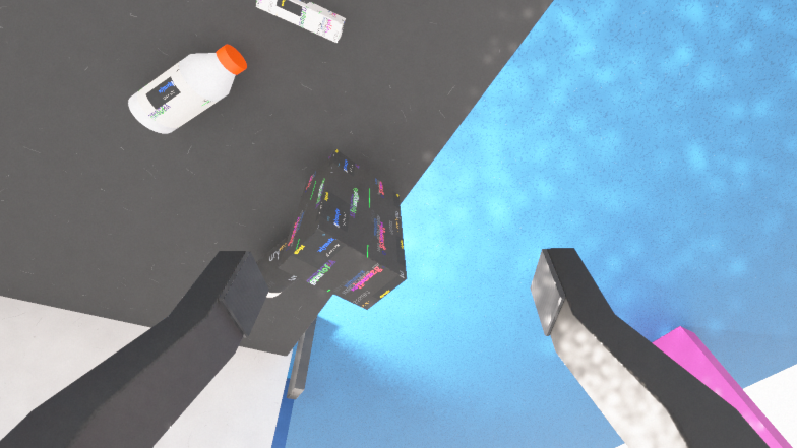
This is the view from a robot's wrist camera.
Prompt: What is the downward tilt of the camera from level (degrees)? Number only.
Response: 50

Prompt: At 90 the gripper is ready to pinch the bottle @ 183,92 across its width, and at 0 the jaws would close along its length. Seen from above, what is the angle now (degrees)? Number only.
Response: 27

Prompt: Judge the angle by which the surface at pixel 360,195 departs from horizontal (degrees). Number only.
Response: 90

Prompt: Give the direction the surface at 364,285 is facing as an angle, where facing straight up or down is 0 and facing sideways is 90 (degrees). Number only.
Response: 0

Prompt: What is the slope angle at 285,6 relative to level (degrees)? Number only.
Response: 0

